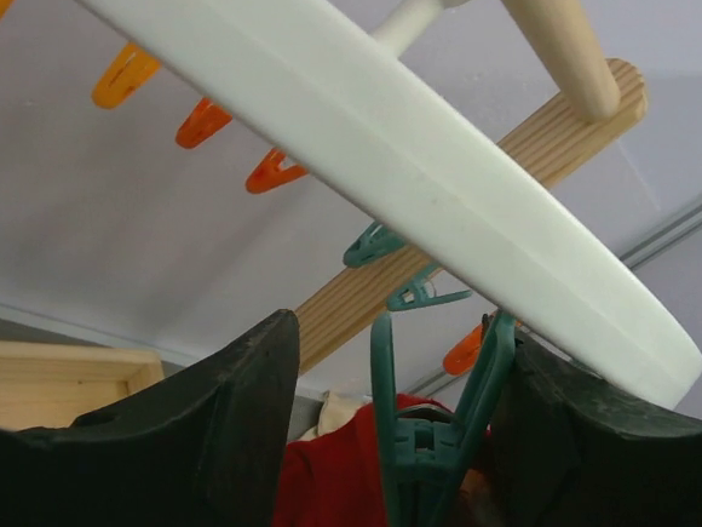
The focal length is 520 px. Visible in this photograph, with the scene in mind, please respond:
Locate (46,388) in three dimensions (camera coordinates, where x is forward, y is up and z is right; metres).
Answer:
(0.547, -0.125, -0.303)

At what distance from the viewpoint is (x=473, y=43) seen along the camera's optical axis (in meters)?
0.47

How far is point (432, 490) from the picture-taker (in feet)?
0.43

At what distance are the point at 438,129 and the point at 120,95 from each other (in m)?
0.42

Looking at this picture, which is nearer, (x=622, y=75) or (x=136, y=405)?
(x=136, y=405)

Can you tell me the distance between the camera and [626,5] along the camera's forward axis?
47.0cm

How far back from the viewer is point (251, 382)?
0.347 ft

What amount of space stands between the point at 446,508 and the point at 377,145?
9.0 centimetres

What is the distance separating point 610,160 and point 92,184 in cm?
57.1

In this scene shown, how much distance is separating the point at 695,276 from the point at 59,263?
0.79m

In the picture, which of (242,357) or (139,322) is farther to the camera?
(139,322)

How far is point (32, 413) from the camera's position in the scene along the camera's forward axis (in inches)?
20.63

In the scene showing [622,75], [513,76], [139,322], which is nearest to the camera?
[622,75]

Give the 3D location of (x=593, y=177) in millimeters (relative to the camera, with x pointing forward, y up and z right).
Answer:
(628, 107, 304)

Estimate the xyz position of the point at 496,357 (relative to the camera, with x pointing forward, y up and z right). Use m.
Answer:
(0.116, -0.021, 0.033)

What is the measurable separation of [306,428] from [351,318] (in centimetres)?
44.2

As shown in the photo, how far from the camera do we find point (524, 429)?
10.0 centimetres

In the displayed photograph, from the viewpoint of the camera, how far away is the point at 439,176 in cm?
10.3

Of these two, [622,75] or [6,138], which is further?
[6,138]

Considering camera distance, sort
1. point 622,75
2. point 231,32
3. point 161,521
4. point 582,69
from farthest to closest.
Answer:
point 622,75 > point 582,69 > point 231,32 > point 161,521

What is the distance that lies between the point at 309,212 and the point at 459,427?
0.47 metres

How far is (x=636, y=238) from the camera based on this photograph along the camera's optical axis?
738 millimetres

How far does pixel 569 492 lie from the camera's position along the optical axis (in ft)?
0.24
